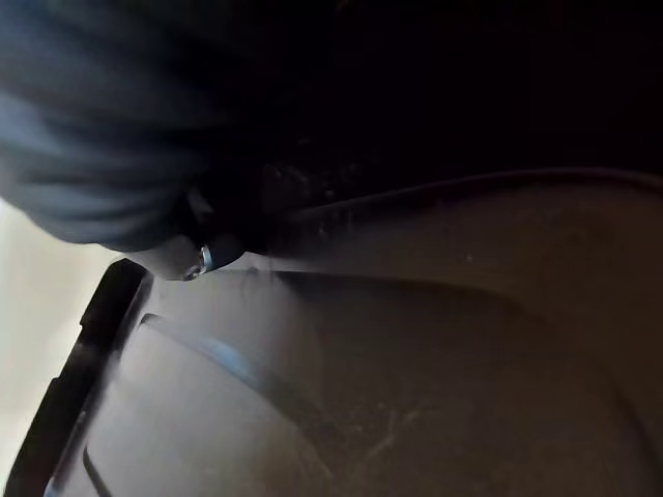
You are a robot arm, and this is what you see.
Operator: From the camera's point of view, is the spot at pixel (131, 222) more than 4 cm away? Return a boolean.
Robot: true
Operator: From the camera's point of view, is the spot at pixel (316, 295) more than 20 cm away? Return a boolean.
Robot: false
Operator: From the camera's point of view, is the spot at pixel (534, 217) more than 4.7 cm away? Return a boolean.
Robot: true
Operator: From the camera's point of view, is the spot at pixel (534, 209) more than 16 cm away? Return a boolean.
Robot: false
Operator: From the camera's point of view, is the spot at pixel (550, 396) more than 3.3 cm away? Return a boolean.
Robot: true
Operator: From the camera's point of view, is the spot at pixel (480, 308) more than 10 cm away? Return a boolean.
Robot: false
Operator: At what distance from the camera does the spot at pixel (452, 224) appear?
Robot: 9.1 cm
Operator: distance the spot at pixel (316, 295) and the spot at pixel (550, 396)
Robot: 6.7 cm
